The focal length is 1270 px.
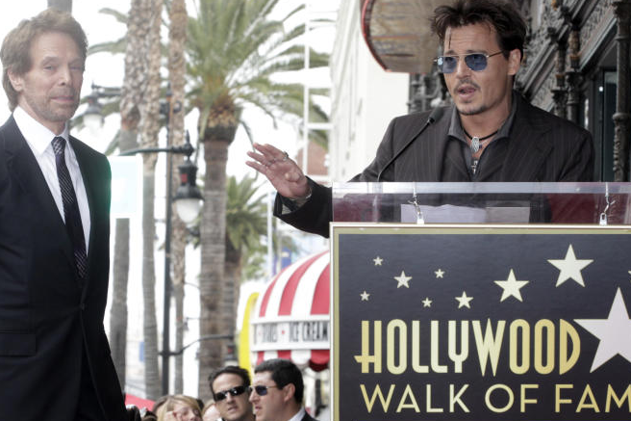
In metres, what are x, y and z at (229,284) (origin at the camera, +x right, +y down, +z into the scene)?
(-3.34, 2.87, 49.45)

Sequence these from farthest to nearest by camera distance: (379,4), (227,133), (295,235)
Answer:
(295,235)
(227,133)
(379,4)

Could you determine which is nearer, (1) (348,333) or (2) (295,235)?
(1) (348,333)

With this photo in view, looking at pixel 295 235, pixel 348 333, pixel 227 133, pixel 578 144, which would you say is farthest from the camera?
pixel 295 235

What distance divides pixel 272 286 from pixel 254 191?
764 inches

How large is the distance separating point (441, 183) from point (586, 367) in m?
0.57

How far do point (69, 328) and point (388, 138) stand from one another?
1203mm

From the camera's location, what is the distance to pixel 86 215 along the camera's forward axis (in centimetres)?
432

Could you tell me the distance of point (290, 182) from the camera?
141 inches

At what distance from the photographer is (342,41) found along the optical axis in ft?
159

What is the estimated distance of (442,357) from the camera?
10.2ft

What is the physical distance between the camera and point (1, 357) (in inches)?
155

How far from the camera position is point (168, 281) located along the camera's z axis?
25.7 m

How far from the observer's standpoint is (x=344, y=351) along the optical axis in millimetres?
3103

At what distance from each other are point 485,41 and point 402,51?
1287cm

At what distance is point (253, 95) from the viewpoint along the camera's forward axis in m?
34.2

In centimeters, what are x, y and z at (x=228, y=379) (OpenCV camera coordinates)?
(-68, 132, 1003)

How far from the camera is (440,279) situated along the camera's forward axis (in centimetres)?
314

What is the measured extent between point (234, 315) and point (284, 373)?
41499 mm

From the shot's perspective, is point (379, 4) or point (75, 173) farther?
point (379, 4)

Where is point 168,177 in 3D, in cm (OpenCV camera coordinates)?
(-317, -71, 2757)

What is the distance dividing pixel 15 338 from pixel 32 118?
781mm

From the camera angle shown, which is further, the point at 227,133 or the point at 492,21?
the point at 227,133
